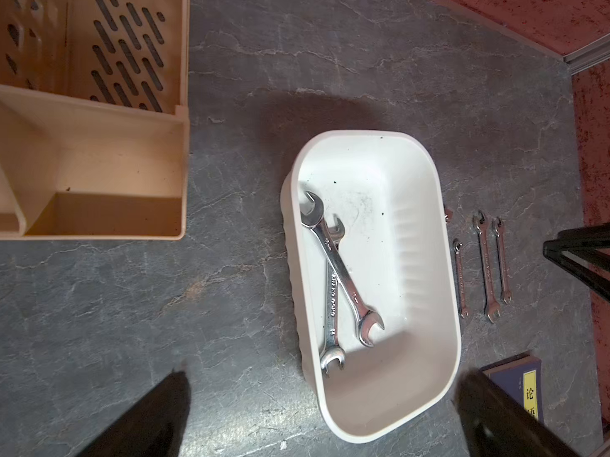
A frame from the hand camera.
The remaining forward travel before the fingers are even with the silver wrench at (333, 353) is 13.7 cm.
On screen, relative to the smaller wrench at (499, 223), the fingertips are lower.
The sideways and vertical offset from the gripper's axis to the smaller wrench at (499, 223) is 27.7 cm right and 10.7 cm down.
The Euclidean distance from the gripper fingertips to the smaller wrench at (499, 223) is 44.4 cm.
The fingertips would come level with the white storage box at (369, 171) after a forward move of 25.6 cm.
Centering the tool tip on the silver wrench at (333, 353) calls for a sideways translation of 1.0 cm right.
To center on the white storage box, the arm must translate right.
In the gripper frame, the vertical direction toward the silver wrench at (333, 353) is down.
